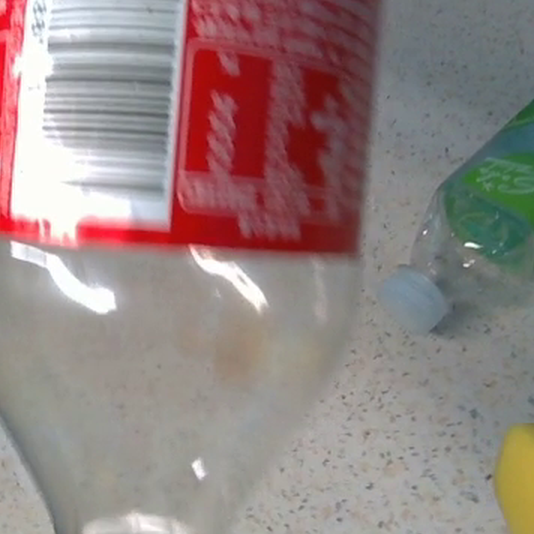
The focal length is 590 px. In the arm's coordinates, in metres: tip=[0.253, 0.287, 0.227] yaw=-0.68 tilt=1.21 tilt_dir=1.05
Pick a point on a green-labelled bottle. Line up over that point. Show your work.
Green-labelled bottle: pixel (515, 189)
Going straight down, the gripper lands at: (202, 455)
Error right in the picture: about 0.098 m
Error up in the picture: about 0.162 m
Picture right, in the arm's axes = (cos(yaw), sin(yaw)) = (cos(-0.68), sin(-0.68)) = (0.778, -0.629)
Picture up, in the arm's axes = (-sin(yaw), cos(yaw)) = (0.629, 0.778)
Move = error right * picture right + error up * picture up = 0.098 * (0.778, -0.629) + 0.162 * (0.629, 0.778) = (0.178, 0.064) m
Goal = tip + move = (0.253, 0.287) + (0.178, 0.064) = (0.431, 0.351) m
Distance to move = sqrt(0.178^2 + 0.064^2) = 0.189 m
Already lined up (within 0.02 m)? 0.189 >= 0.02, so no
